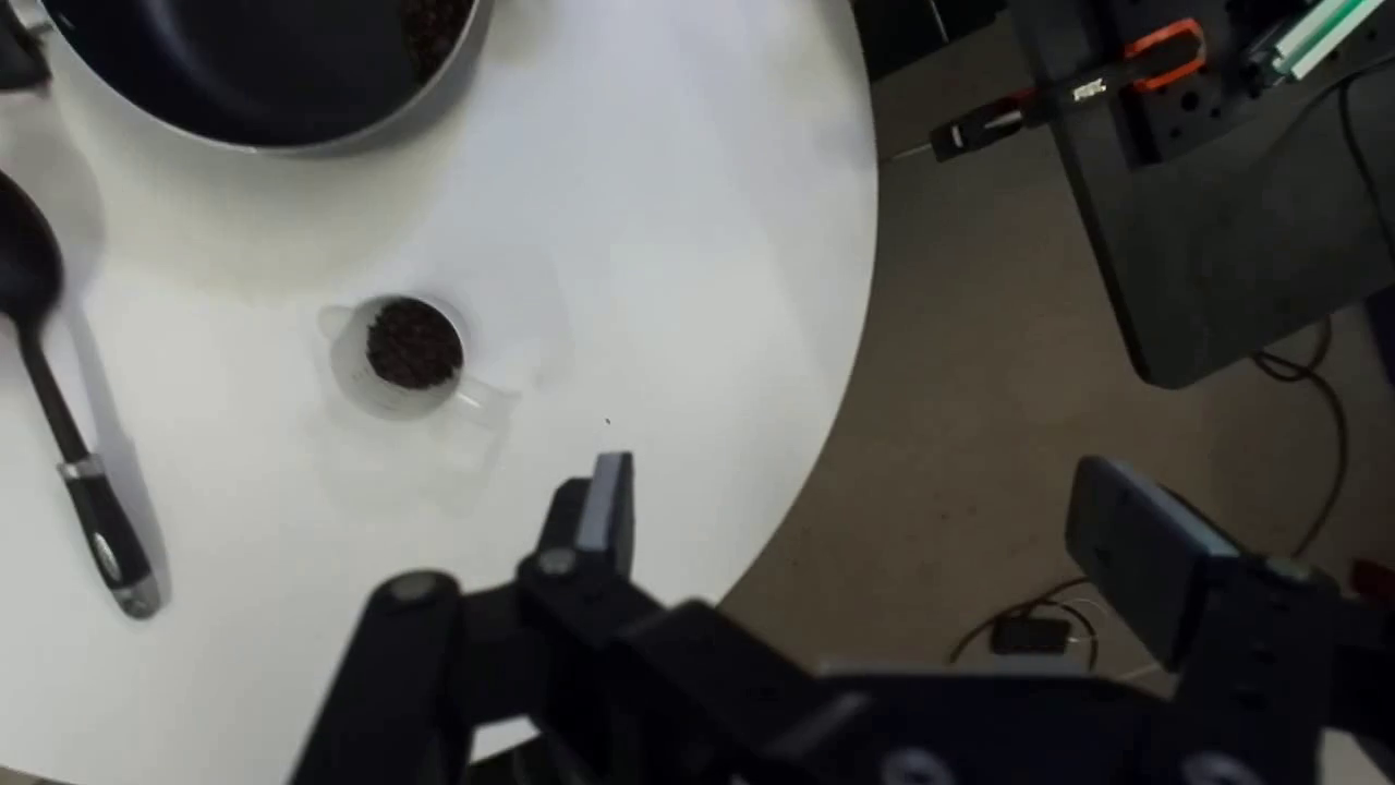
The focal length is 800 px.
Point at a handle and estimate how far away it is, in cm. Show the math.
Position in the image: (113, 543)
Opposite edges: (77, 461), (146, 617)
Size in pixels = √((146 - 77)² + (617 - 461)²) = 171 px
True size ≈ 12.0 cm
Distance from the camera = focal length · true size / size in pixels = 800 · 12.0 / 171 = 56.1 cm
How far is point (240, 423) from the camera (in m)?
0.576
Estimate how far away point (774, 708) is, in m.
0.082
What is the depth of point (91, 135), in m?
0.538
